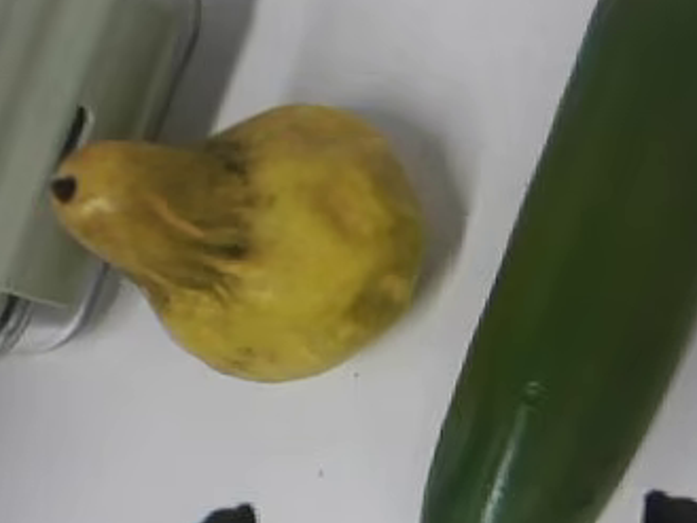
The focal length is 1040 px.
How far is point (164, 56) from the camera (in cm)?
29.1
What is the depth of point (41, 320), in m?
0.294
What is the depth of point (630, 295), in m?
0.237
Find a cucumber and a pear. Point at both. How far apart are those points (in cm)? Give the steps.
Cucumber: pixel (590, 316), depth ≈ 23.7 cm
Pear: pixel (270, 238), depth ≈ 23.9 cm
Offset in the image plane ≈ 7.5 cm
Depth offset = 23.9 − 23.7 = 0.2 cm
Total distance = √(offset in the image plane² + depth offset²) = √(7.5² + 0.2²) = 7.5 cm
